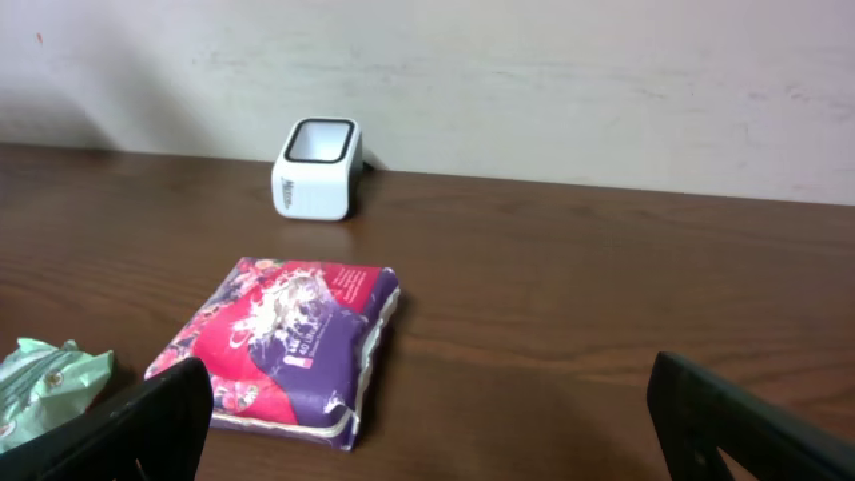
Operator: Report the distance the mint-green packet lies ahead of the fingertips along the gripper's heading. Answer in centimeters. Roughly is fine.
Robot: 13 centimetres
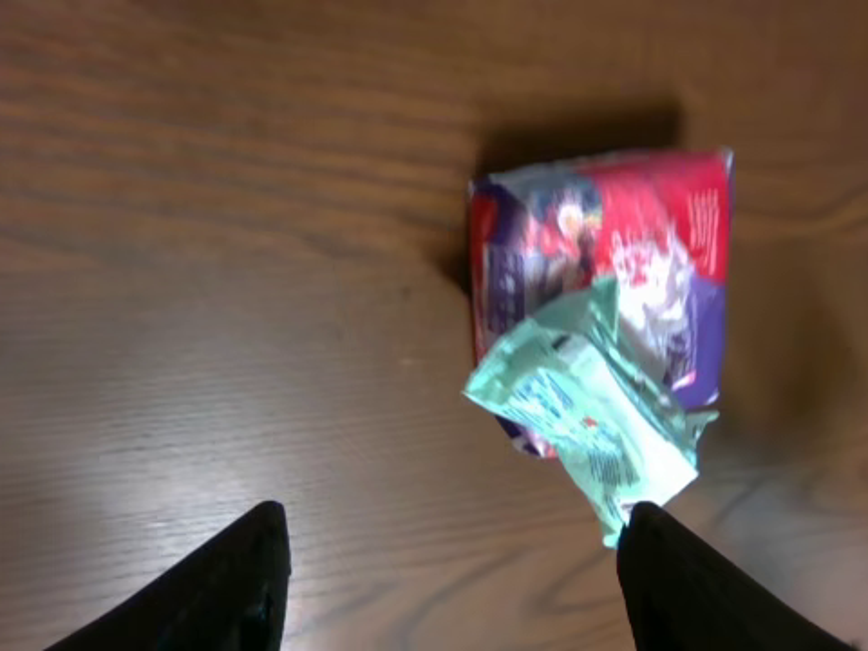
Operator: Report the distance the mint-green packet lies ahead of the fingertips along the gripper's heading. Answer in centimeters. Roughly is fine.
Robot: 13 centimetres
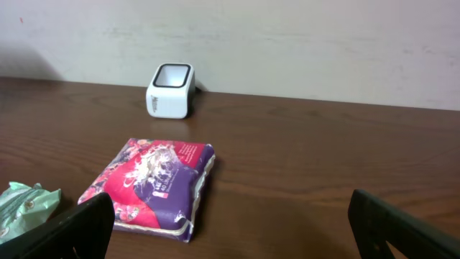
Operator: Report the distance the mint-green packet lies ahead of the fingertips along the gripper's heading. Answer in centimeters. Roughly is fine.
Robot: 13 centimetres
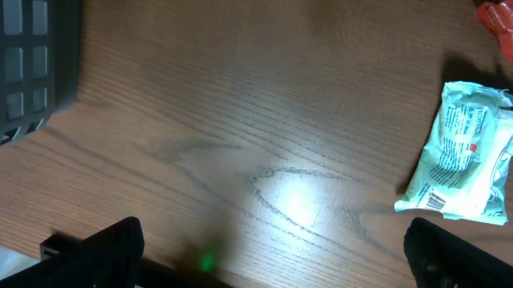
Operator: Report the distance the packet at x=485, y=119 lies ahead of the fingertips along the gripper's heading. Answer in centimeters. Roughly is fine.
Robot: 11 centimetres
